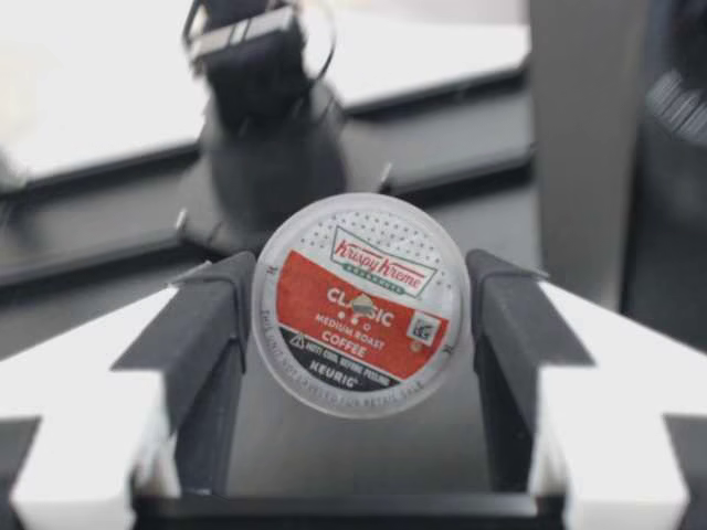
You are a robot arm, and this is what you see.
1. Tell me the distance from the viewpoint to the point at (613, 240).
0.386 meters.
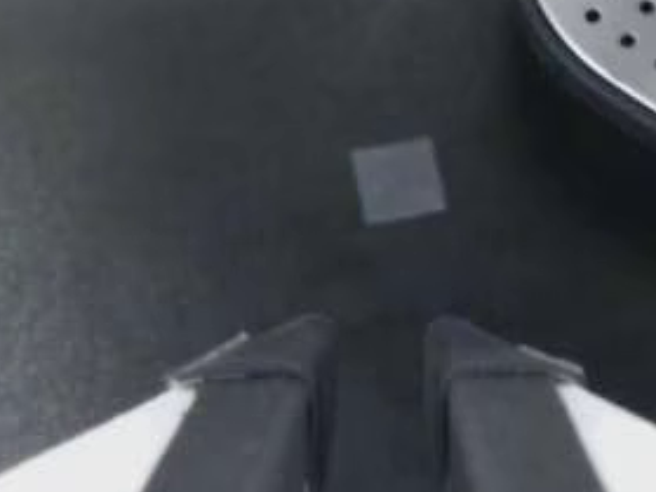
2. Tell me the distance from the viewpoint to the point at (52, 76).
0.363 meters.
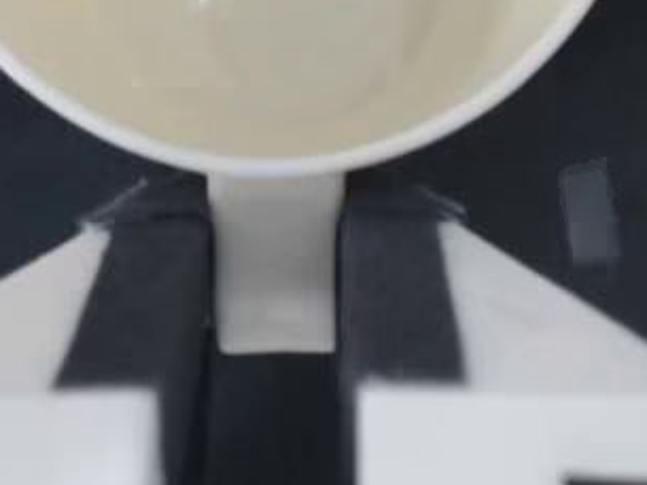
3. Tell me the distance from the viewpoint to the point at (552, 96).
0.281 meters.
